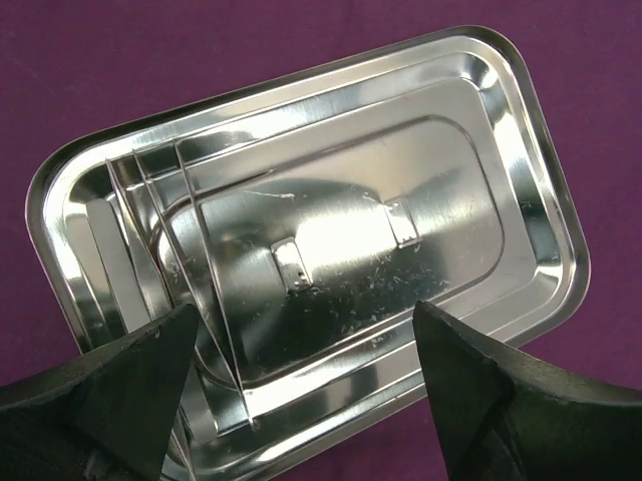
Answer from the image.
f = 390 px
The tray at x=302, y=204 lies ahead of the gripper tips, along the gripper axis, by 5.6 centimeters.
